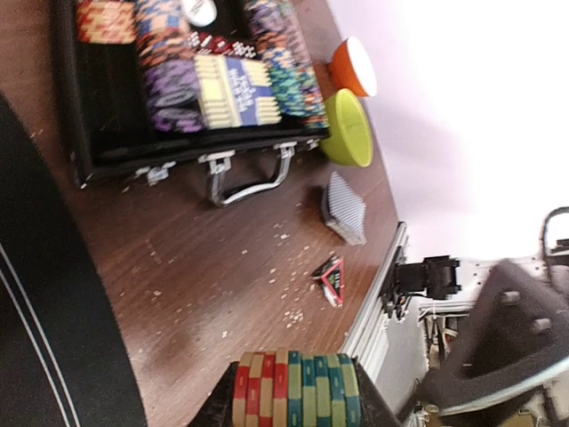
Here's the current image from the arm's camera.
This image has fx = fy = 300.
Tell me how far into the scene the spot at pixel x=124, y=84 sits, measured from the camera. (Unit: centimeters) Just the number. 15.7
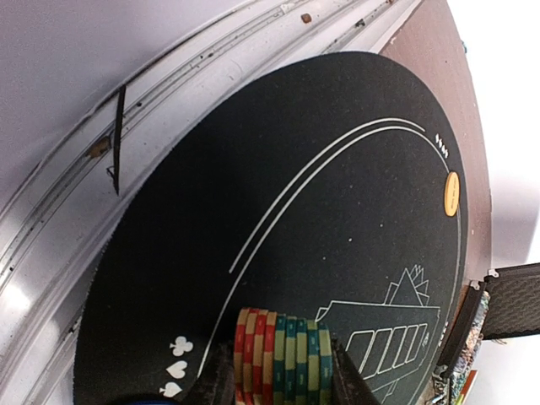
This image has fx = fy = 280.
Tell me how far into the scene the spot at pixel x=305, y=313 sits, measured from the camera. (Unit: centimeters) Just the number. 13.9
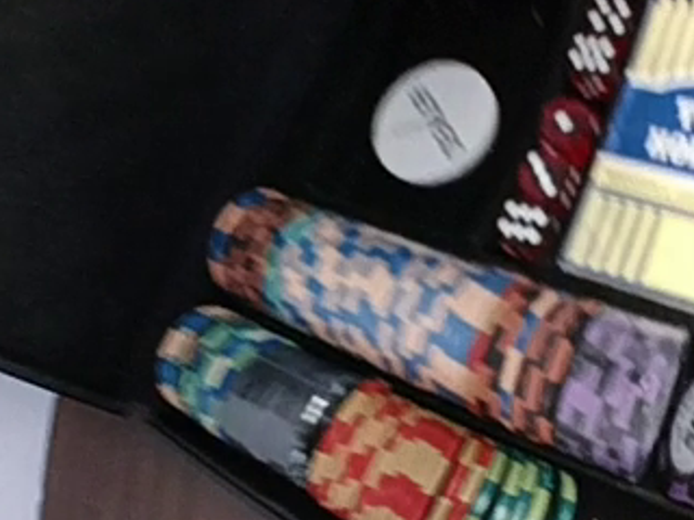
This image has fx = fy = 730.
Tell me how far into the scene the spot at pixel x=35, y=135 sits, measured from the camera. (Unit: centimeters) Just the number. 22.7
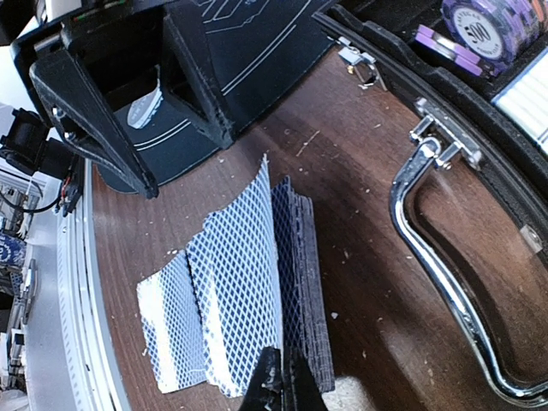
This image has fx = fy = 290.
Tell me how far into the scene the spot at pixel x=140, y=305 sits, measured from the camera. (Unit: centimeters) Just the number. 19.2
